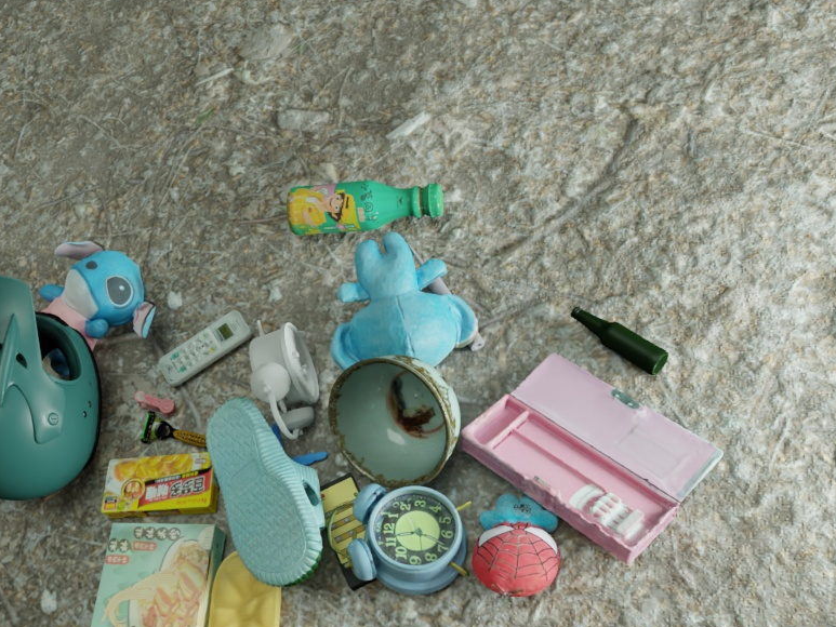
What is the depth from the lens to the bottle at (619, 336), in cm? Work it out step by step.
Edges: (571, 312), (663, 365)
Actual size across the line of sight: about 12.5 cm
Size in pixels = sqrt((663 - 571)^2 + (365 - 312)^2) = 106 px
Focal length: about 990 px
Depth = focal length * actual size / size in pixels = 990 * 12.5 / 106 = 116.7 cm
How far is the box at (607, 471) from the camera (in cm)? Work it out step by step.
Edges: (503, 395), (675, 515)
Actual size across the line of sight: about 23.6 cm
Size in pixels = sqrt((675 - 503)^2 + (515 - 395)^2) = 210 px
Depth = focal length * actual size / size in pixels = 990 * 23.6 / 210 = 111.3 cm
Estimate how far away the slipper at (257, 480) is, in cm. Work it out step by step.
Edges: (240, 397), (290, 585)
Actual size across the line of sight: about 23.2 cm
Size in pixels = sqrt((290 - 240)^2 + (585 - 397)^2) = 195 px
Depth = focal length * actual size / size in pixels = 990 * 23.2 / 195 = 117.8 cm
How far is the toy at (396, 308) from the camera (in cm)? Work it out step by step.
Edges: (331, 341), (480, 341)
Actual size across the line of sight: about 18.5 cm
Size in pixels = 480 - 331 = 149 px
Depth = focal length * actual size / size in pixels = 990 * 18.5 / 149 = 122.9 cm
